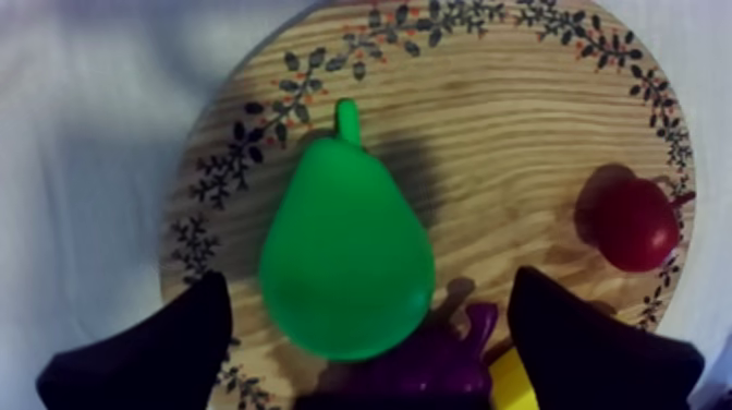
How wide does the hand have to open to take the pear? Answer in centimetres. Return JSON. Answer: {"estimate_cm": 6.4}
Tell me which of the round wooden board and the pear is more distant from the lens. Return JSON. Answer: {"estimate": "round wooden board"}
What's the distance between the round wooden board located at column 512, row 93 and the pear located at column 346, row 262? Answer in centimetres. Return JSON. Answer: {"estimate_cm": 11.2}
